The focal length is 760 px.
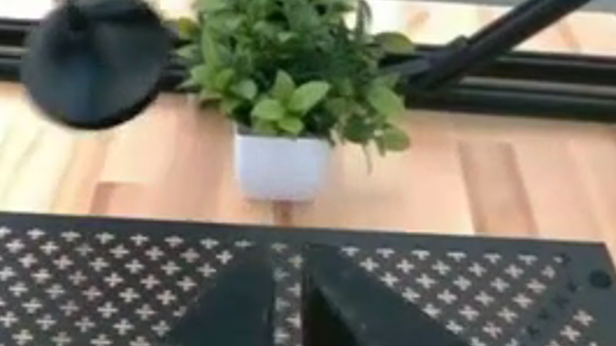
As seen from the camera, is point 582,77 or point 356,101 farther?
point 582,77

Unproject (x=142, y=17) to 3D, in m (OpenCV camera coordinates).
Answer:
(-0.064, -0.060, 0.284)

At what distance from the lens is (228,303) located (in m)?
0.09

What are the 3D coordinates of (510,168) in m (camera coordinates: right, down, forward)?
(0.156, -0.004, 0.611)

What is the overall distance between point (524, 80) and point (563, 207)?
0.15m

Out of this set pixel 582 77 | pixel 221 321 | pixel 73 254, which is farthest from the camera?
pixel 582 77

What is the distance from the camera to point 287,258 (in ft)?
1.11

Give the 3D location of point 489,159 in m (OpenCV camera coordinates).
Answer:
(0.141, -0.011, 0.616)

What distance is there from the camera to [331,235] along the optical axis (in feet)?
1.15

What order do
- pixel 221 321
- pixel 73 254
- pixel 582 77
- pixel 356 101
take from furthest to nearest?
1. pixel 582 77
2. pixel 356 101
3. pixel 73 254
4. pixel 221 321

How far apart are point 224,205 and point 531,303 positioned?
0.883ft

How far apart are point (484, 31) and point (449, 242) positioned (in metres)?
0.31

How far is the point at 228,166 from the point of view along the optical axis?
58.4 cm

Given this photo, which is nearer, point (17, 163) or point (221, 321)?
point (221, 321)

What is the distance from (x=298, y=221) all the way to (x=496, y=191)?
156 millimetres

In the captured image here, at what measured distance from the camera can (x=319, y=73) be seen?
1.573 ft

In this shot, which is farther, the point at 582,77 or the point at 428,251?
the point at 582,77

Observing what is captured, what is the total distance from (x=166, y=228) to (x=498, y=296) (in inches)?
5.89

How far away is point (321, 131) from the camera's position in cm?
48.8

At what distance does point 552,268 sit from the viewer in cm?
35.1

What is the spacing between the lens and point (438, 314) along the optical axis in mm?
326

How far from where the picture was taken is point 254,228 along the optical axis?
351 millimetres

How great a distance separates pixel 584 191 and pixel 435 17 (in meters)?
0.25
